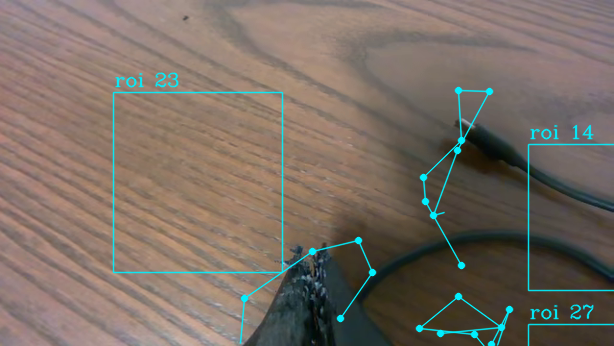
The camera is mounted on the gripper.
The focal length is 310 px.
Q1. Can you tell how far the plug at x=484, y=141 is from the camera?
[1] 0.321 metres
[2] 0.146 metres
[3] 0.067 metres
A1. [2] 0.146 metres

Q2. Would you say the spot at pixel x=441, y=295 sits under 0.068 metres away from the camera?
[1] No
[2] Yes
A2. [1] No

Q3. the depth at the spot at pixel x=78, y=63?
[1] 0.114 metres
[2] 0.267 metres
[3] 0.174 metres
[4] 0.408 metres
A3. [3] 0.174 metres

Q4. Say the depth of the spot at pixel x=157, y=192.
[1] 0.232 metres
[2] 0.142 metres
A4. [2] 0.142 metres

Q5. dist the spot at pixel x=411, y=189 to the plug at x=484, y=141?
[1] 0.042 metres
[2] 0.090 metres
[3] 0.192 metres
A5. [1] 0.042 metres

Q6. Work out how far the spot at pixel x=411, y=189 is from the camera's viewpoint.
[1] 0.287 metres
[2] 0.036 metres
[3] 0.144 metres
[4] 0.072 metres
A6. [3] 0.144 metres

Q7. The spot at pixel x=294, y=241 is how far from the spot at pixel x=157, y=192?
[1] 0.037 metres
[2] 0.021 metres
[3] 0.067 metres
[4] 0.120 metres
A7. [3] 0.067 metres

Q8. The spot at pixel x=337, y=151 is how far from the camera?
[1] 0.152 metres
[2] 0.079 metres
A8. [1] 0.152 metres

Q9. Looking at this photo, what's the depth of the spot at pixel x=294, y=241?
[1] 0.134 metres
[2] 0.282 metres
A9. [1] 0.134 metres

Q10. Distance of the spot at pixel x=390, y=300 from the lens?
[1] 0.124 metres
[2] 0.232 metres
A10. [1] 0.124 metres

